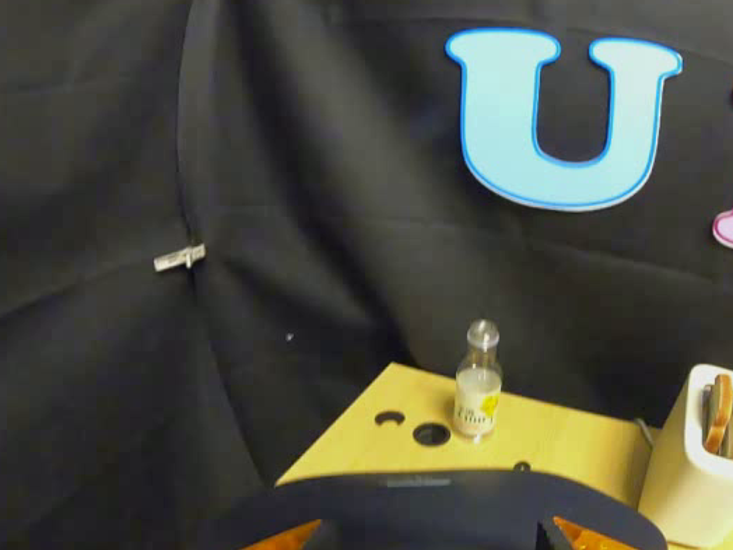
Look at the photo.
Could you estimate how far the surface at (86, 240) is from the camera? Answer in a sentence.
The distance between the lens and the surface at (86, 240) is 0.652 metres.
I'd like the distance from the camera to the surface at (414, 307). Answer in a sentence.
The surface at (414, 307) has a depth from the camera of 0.733 metres.
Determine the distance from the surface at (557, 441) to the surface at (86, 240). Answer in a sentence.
In the real scene, the surface at (557, 441) and the surface at (86, 240) are separated by 0.836 metres, point to point.
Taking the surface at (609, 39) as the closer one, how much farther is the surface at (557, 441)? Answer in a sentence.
The range offset of the surface at (557, 441) beyond the surface at (609, 39) is 0.093 metres.
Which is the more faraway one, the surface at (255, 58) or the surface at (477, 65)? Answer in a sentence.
Checking the surface at (255, 58) against the surface at (477, 65), the farther from the camera turns out to be the surface at (255, 58).
